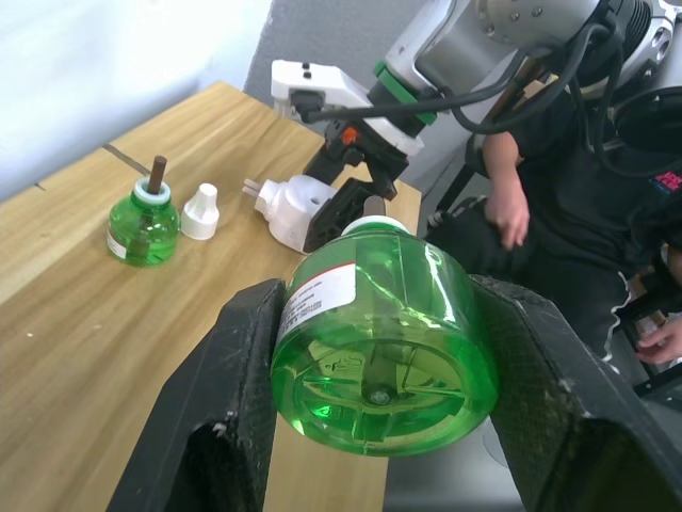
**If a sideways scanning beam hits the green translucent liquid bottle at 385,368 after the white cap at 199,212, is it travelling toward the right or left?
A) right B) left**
A

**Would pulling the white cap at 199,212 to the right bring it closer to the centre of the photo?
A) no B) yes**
B

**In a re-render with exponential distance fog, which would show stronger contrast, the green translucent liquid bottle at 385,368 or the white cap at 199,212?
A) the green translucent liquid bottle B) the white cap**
A

